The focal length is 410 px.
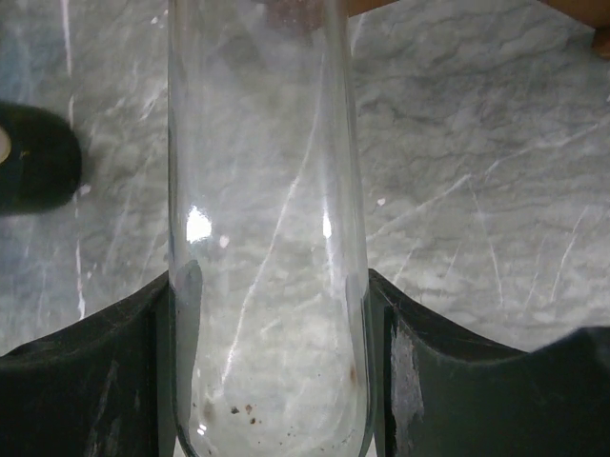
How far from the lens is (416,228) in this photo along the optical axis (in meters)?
0.224

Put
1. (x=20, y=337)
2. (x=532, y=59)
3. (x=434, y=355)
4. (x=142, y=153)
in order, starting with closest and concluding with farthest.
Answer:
1. (x=434, y=355)
2. (x=532, y=59)
3. (x=142, y=153)
4. (x=20, y=337)

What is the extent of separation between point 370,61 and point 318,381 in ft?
0.558

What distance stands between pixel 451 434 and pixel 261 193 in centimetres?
8.8

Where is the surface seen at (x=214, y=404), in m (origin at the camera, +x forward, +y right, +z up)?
(0.116, -0.025, -0.050)

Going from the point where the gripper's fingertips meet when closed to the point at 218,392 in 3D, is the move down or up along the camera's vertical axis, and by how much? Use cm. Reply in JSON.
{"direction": "down", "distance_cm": 2.9}

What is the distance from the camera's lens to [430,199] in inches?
8.67

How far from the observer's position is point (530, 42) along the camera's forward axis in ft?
0.655

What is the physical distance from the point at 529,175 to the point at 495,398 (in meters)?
0.184

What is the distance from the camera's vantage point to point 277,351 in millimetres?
123

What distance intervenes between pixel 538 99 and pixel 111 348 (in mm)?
212

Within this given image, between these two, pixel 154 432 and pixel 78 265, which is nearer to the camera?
pixel 154 432

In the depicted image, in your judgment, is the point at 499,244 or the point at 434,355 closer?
the point at 434,355

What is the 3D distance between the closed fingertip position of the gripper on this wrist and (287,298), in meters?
0.022

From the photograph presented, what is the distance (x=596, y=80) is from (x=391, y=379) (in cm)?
17.9

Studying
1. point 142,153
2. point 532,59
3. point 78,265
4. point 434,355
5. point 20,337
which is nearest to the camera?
point 434,355

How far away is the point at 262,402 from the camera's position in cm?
11.8

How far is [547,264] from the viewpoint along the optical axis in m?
0.208

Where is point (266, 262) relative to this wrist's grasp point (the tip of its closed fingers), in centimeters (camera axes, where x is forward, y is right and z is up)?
(-1.9, -0.3, 0.7)

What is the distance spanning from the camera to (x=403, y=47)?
0.216 m

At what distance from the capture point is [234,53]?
13.8 centimetres

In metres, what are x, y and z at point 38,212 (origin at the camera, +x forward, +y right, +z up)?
(0.275, -0.181, 0.011)

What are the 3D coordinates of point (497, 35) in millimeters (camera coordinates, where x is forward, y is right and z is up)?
(203, 94, 95)

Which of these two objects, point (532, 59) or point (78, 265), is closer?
point (532, 59)

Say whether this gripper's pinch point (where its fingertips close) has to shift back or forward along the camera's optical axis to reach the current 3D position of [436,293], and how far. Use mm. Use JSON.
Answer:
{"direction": "forward", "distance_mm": 75}

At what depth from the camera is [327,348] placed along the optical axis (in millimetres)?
124

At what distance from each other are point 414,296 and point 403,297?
0.399 ft
